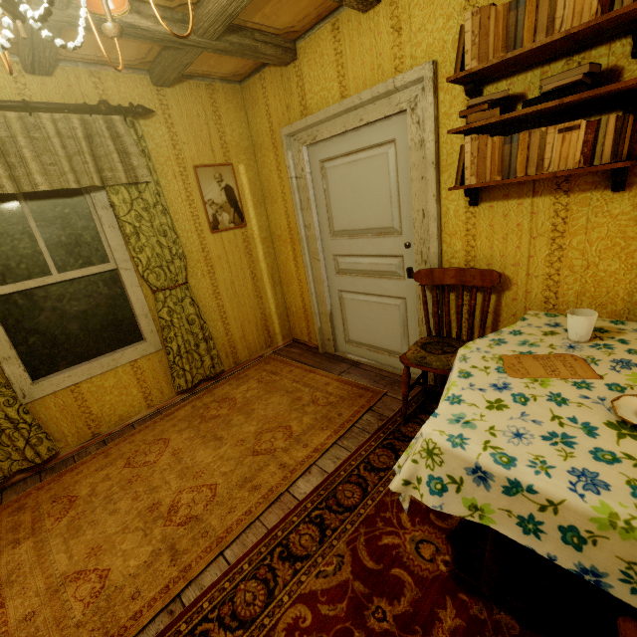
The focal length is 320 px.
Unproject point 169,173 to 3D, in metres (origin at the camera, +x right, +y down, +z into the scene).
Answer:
(-1.36, -1.32, 2.91)

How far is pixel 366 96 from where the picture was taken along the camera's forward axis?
227cm

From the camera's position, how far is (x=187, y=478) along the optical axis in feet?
7.38

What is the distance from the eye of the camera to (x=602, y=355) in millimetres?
1373

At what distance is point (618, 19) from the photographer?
49.6 inches

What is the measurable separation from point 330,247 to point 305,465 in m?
2.01

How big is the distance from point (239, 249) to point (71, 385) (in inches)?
77.4

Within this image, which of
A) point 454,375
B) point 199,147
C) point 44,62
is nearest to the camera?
point 454,375

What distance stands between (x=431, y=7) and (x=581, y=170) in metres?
1.34

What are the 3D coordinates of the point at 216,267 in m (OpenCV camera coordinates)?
(-1.07, -0.54, 3.35)

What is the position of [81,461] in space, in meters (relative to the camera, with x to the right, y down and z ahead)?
(-1.94, 1.17, 2.60)

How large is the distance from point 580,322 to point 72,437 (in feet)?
12.0

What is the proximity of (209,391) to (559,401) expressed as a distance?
2993mm

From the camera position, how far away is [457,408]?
1.21 metres

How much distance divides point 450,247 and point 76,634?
2958 mm

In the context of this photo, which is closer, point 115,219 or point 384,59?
point 384,59

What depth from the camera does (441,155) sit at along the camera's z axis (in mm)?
2107

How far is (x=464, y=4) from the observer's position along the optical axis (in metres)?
1.75

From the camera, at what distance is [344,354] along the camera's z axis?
3582 millimetres

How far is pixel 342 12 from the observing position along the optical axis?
2.24 m

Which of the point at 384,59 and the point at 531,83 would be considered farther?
the point at 384,59

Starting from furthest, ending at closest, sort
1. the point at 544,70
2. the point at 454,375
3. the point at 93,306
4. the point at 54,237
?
the point at 93,306, the point at 54,237, the point at 544,70, the point at 454,375

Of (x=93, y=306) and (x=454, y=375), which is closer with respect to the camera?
(x=454, y=375)
